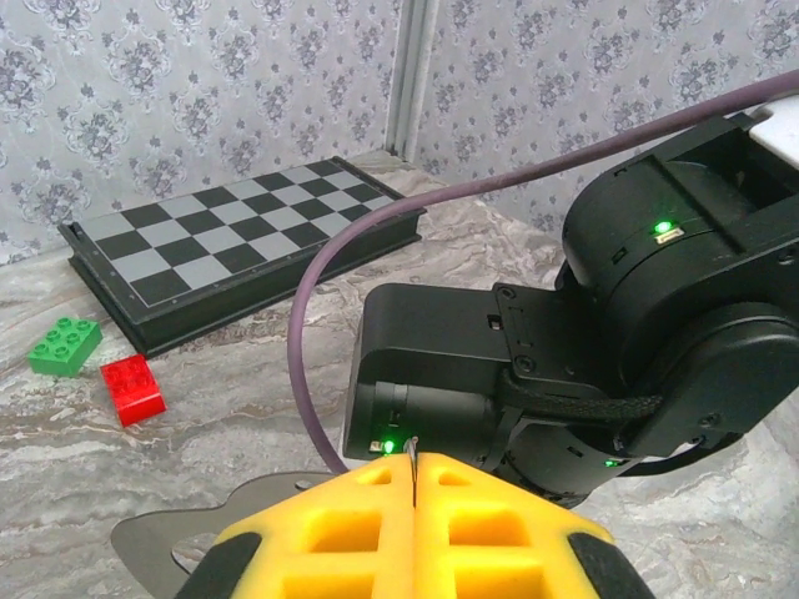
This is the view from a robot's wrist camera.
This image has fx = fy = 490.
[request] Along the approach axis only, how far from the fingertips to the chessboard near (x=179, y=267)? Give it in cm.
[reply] 35.9 cm
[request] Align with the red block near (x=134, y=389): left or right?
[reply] Left
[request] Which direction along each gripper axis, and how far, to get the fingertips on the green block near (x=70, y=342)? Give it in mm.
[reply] Left: 281 mm, down: 132 mm, forward: 274 mm
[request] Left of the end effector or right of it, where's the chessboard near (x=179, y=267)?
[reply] Left
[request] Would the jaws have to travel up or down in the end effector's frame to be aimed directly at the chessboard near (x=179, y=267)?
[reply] Down
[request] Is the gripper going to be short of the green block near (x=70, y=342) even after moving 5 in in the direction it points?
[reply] Yes
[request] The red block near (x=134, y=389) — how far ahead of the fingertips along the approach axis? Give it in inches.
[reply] 9.4 in
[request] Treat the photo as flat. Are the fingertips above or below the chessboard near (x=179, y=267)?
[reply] Below
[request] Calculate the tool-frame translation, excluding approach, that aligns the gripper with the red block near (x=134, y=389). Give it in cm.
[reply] Left: 21.4 cm, down: 15.3 cm
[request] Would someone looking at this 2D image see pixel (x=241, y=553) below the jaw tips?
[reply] Yes
